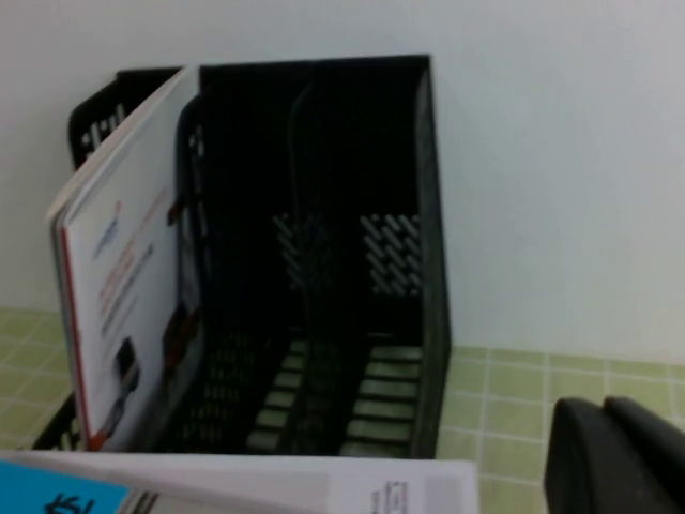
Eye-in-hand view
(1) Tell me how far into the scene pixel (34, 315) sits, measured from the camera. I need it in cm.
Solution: 71.0cm
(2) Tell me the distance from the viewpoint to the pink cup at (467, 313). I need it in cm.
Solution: not visible
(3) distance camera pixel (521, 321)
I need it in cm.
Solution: 57.5cm
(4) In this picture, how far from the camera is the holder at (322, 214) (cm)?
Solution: 49.7cm
